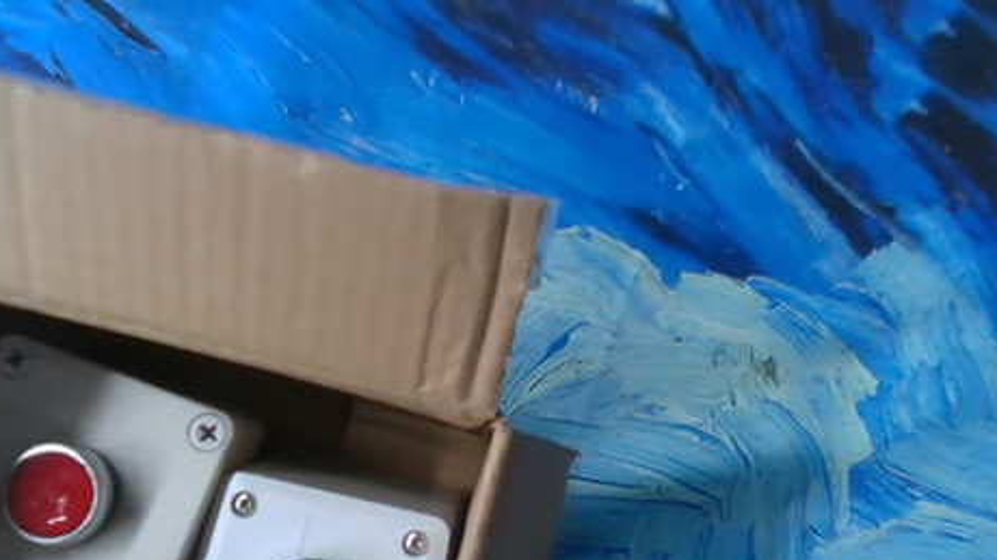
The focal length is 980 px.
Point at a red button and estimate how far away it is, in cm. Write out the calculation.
Location: (50, 485)
Endpoints: (8, 514), (91, 472)
Size in pixels = sqrt((91 - 8)^2 + (514 - 472)^2) = 93 px
Real size ≈ 2.5 cm
Distance = focal length * real size / size in pixels = 980 * 2.5 / 93 = 26.3 cm
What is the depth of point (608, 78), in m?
0.385
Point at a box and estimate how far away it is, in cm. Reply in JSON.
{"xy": [293, 282], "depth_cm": 22.3}
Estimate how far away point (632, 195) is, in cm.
38.3
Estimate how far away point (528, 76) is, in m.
0.384
